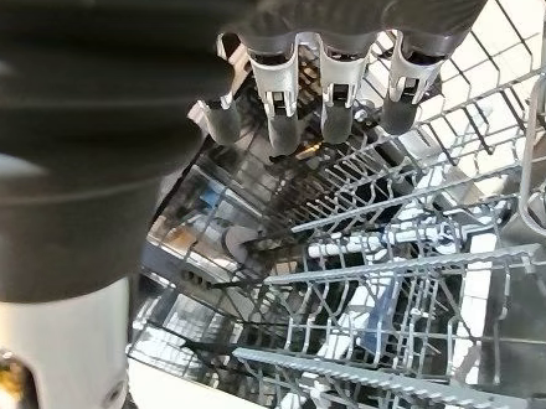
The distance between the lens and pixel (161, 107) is 6.3 cm.
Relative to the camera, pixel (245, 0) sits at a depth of 6.6 cm.
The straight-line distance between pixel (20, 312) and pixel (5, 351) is 1.1 cm.
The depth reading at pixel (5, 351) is 7.2 cm.
